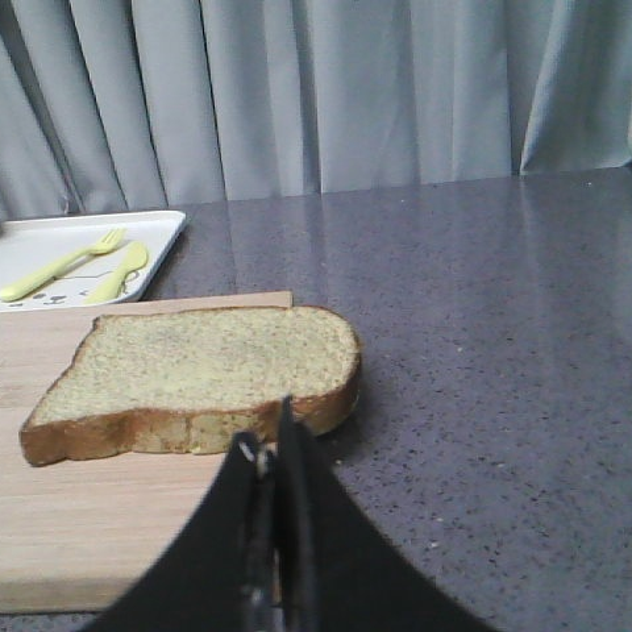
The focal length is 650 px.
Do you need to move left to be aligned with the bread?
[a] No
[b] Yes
b
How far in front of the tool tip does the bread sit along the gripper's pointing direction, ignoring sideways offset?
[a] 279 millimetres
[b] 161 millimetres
b
